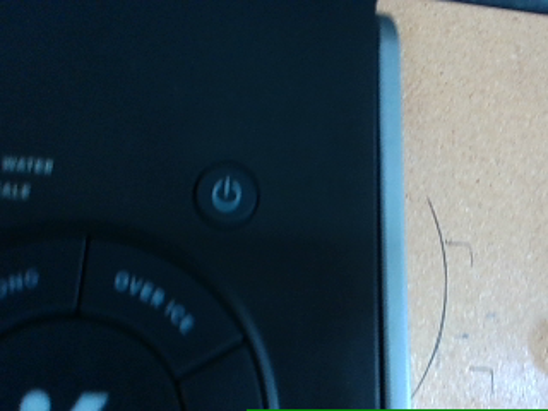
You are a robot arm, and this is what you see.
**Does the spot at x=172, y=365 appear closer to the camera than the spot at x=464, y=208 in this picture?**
yep

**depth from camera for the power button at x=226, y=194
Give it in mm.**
100 mm

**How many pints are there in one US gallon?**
There are eight pints in one US gallon.

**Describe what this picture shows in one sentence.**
A close-up of a dark appliance's control panel with a round power button and labelled buttons such as "OVER ICE", resting on a tan speckled surface with thin dark marks on it.

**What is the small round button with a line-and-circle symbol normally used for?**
turning the machine on or off

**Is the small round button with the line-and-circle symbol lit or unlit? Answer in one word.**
Unlit

